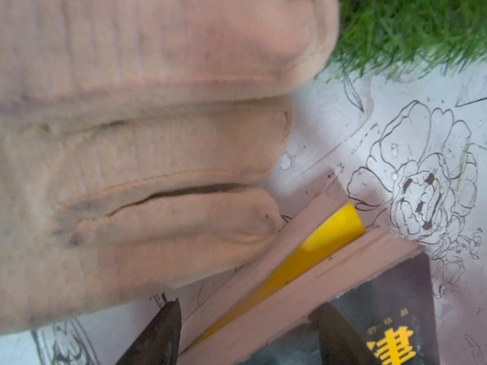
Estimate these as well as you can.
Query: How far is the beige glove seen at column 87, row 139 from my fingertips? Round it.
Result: Around 0.08 m
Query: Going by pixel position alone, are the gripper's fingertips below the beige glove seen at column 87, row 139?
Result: Yes
